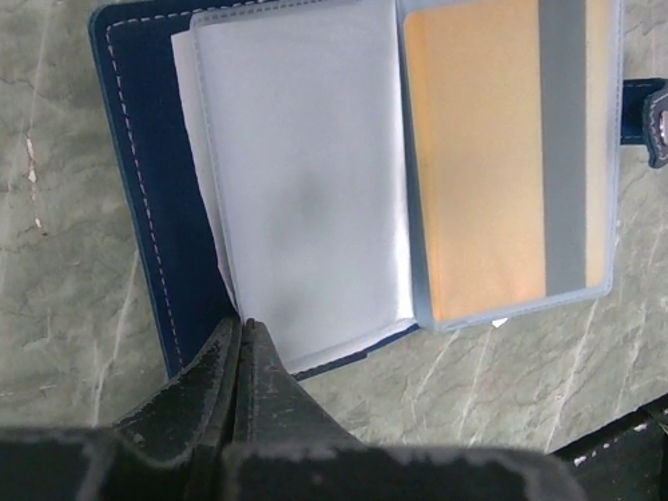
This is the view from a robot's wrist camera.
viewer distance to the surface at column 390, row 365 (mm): 189
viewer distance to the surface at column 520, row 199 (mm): 167
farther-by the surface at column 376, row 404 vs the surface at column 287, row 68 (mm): 55
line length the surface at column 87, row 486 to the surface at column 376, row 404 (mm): 165
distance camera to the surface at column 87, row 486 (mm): 31
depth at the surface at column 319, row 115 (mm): 142
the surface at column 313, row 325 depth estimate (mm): 160
